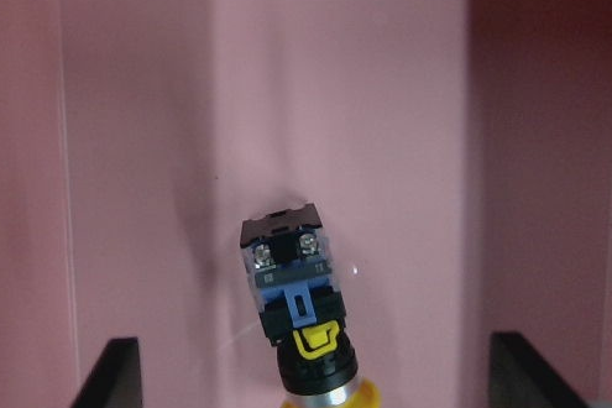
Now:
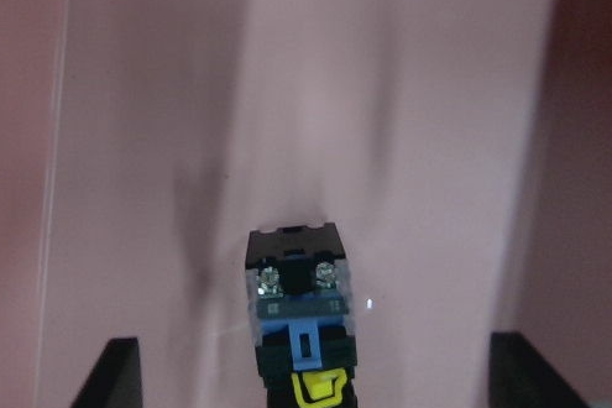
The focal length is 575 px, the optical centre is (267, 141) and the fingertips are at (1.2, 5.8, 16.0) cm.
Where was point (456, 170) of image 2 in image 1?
[410, 143]
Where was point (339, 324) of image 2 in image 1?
[326, 284]
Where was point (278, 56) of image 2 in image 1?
[244, 70]
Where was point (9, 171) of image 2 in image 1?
[31, 199]
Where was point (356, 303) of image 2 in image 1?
[340, 266]
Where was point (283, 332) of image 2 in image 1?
[281, 298]
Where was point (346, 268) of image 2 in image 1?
[325, 236]
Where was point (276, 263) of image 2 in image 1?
[266, 240]
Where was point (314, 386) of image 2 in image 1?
[312, 337]
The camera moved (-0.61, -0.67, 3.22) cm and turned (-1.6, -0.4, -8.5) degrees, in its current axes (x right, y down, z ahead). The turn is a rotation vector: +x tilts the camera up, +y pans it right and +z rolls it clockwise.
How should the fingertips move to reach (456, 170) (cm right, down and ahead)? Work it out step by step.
Match in image 1: (410, 143)
Lens distortion: small
Without the rotation = (410, 143) rotated by (1.6, 0.4, 8.5) degrees = (414, 148)
Parallax in x = 414 − 456 = -42 px
Pixels from centre = 414 − 267 = 147 px
Depth = (focal length × move right − pixels from centre × move ahead) / parallax = (575 × (-0.61) − 147 × 3.22) / (-42) = (-350.75 − 473.34) / (-42) = -824.09 / (-42) = 19.6 cm
Right of the camera = (x − centre x) × depth / focal length = (456 − 267) × 19.6 / 575 = 6.4 cm
Down from the camera = (y − centre y) × depth / focal length = (170 − 141) × 19.6 / 575 = 1.0 cm
Offset = (right, down, depth) − fingertips = (6.4, 1.0, 19.6) − (1.2, 5.8, 16.0) = (5.2, -4.8, 3.6) cm
Between the fingers? no
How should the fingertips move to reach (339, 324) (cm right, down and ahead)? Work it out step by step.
Match in image 1: (326, 284)
Lens distortion: small
Without the rotation = (326, 284) rotated by (1.6, 0.4, 8.5) degrees = (309, 275)
Parallax in y = 275 − 324 = -49 px
Pixels from centre = 275 − 141 = 134 px
Depth = (focal length × move down − pixels from centre × move ahead) / parallax = (575 × (-0.67) − 134 × 3.22) / (-49) = (-385.25 − 431.48) / (-49) = -816.73 / (-49) = 16.7 cm
Right of the camera = (x − centre x) × depth / focal length = (339 − 267) × 16.7 / 575 = 2.1 cm
Down from the camera = (y − centre y) × depth / focal length = (324 − 141) × 16.7 / 575 = 5.3 cm
Offset = (right, down, depth) − fingertips = (2.1, 5.3, 16.7) − (1.2, 5.8, 16.0) = (0.9, -0.5, 0.7) cm
Between the fingers? maybe
